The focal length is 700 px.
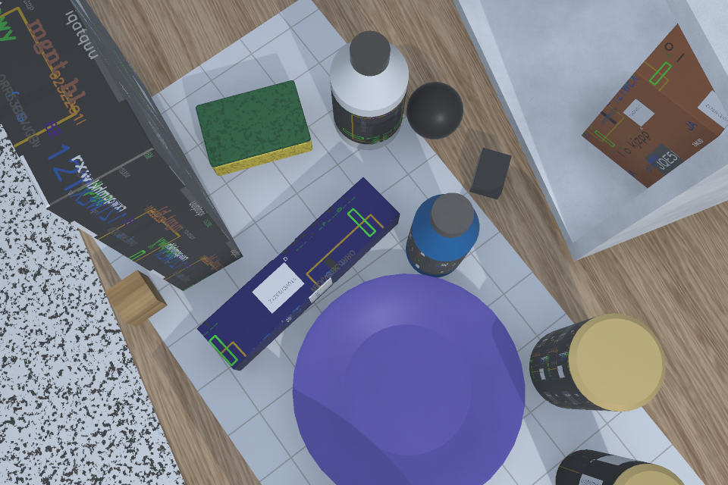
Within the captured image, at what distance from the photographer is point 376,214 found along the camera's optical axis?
0.581 meters

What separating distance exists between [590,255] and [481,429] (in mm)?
180

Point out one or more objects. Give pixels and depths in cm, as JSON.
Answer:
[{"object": "plate", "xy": [409, 386], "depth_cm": 58.2}, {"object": "ball", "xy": [434, 111], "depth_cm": 58.9}]

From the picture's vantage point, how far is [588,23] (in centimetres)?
64.5

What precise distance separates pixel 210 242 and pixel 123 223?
12.3cm

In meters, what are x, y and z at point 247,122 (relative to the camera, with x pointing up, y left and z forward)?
(0.104, 0.101, 0.604)

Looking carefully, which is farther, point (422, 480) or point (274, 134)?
point (274, 134)

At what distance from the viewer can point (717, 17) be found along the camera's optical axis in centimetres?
33.9

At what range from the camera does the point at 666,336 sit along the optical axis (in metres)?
0.597

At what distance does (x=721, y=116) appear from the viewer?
492 mm

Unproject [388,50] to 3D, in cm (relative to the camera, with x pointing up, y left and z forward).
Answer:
(14.1, -1.8, 51.2)

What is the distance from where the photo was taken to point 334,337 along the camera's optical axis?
58.1 centimetres

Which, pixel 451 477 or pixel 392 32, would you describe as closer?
pixel 451 477

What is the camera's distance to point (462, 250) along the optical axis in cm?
51.9

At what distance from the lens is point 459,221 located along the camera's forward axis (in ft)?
1.609

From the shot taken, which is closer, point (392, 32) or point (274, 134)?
point (274, 134)

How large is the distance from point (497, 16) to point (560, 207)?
0.621ft

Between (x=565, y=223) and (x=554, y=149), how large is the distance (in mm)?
68
